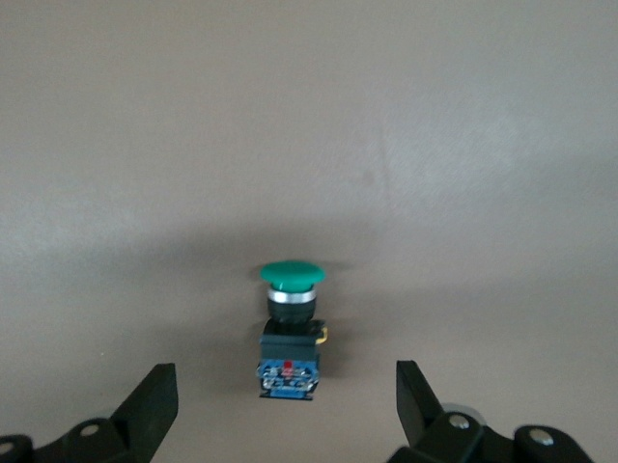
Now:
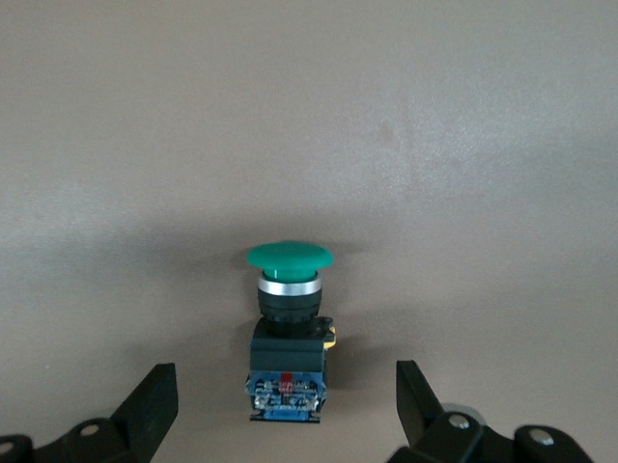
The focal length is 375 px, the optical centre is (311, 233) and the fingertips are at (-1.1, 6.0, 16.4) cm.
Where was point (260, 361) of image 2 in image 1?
[268, 352]
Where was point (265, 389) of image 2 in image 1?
[271, 373]
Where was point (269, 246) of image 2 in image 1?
[275, 265]
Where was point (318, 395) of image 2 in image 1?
[311, 379]
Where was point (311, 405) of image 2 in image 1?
[306, 387]
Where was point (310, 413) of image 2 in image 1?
[305, 393]
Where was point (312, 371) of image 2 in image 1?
[307, 361]
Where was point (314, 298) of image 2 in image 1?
[310, 305]
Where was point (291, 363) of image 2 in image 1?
[291, 354]
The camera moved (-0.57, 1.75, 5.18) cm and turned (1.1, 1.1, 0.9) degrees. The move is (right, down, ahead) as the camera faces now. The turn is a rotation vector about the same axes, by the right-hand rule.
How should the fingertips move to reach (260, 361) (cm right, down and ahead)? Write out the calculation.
Match in image 1: (268, 352)
Lens distortion: small
With the camera's turn undone = (268, 352) rotated by (-1.1, -1.1, -0.9) degrees = (262, 361)
Shift in x = 262 - 260 = 2 px, too small to triangulate
Depth by eye ~ 16.4 cm
Right of the camera = (x - centre x) * depth / focal length = (260 - 311) * 16.4 / 375 = -2.2 cm
Down from the camera = (y - centre y) * depth / focal length = (361 - 233) * 16.4 / 375 = 5.6 cm
From the fingertips = (right, down, depth) - fingertips = (-2.2, 5.6, 16.4) - (-1.1, 6.0, 16.4) = (-1.1, -0.4, 0.0) cm
If I closed now, would that point be between the fingertips? yes
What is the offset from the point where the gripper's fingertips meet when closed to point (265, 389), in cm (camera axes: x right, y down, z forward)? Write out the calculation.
Match in image 1: (271, 373)
Lens distortion: small
With the camera's turn undone = (271, 373) rotated by (-1.1, -1.1, -0.9) degrees = (266, 382)
Shift in y = 382 - 389 = -7 px, too small to triangulate
Depth by eye ~ 16.5 cm
Right of the camera = (x - centre x) * depth / focal length = (265 - 311) * 16.5 / 375 = -2.0 cm
Down from the camera = (y - centre y) * depth / focal length = (389 - 233) * 16.5 / 375 = 6.9 cm
From the fingertips = (right, down, depth) - fingertips = (-2.0, 6.9, 16.5) - (-1.1, 6.0, 16.4) = (-0.9, 0.9, 0.1) cm
If I closed now, would that point be between the fingertips? yes
